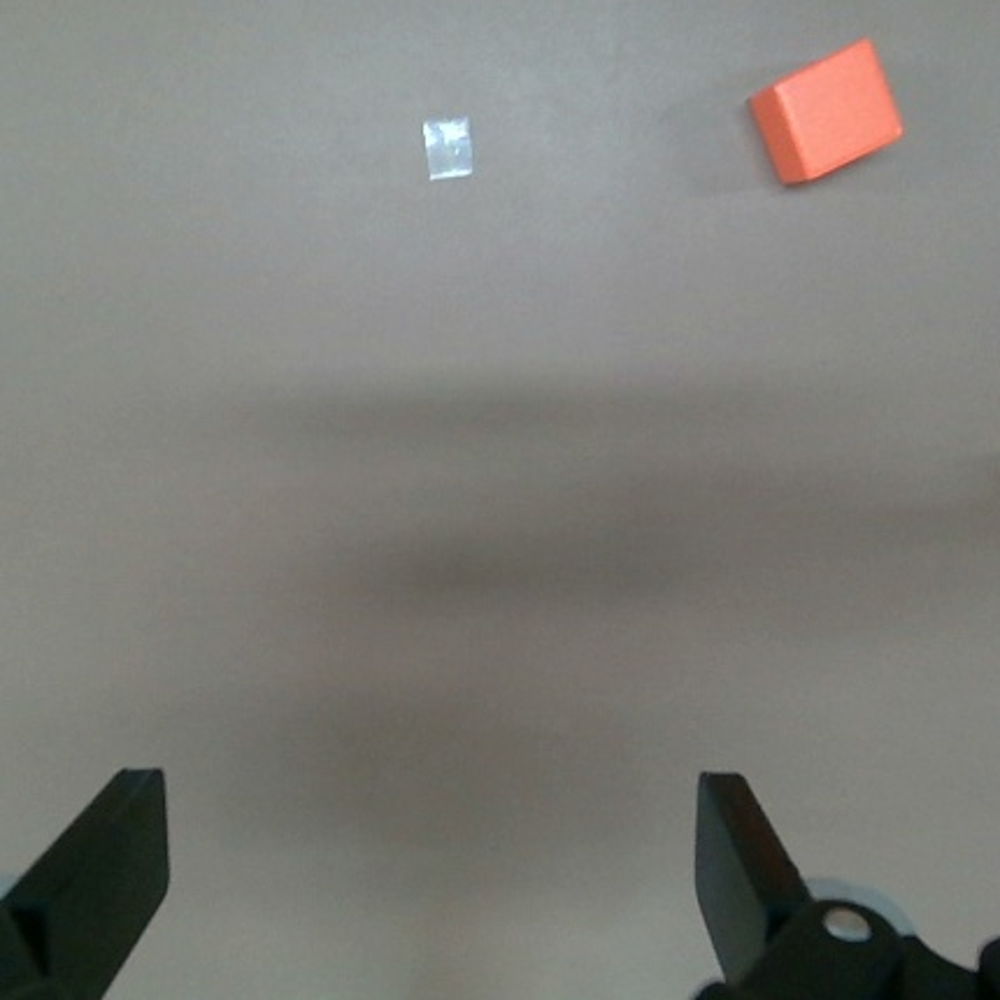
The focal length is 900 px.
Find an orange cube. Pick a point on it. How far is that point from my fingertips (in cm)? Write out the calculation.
Where the fingertips would meet: at (434, 792), depth ~ 16.4 cm
Orange cube: at (822, 117), depth ~ 43.0 cm
Ahead = object depth - fingertip depth = 43.0 - 16.4 = 26.6 cm
Right of the fingertips ~ 16.9 cm
Down from the fingertips ~ -22.3 cm
Total distance = sqrt(ahead**2 + right**2 + down**2) = sqrt(26.6**2 + 16.9**2 + (-22.3)**2) = 38.6 cm
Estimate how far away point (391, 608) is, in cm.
55.0
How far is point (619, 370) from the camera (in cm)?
51.0
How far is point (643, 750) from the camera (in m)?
0.57
